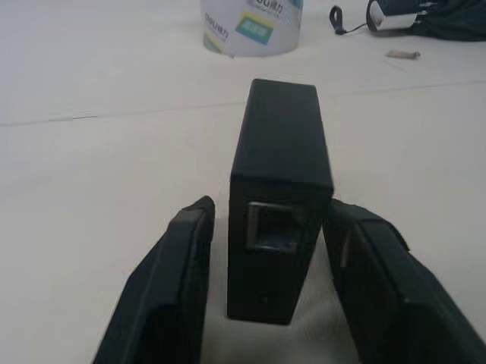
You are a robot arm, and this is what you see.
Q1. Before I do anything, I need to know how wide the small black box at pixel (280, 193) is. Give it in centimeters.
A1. 2.4 cm

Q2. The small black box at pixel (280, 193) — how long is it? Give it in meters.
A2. 0.087 m

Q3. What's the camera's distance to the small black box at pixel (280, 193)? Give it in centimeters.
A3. 7.1 cm

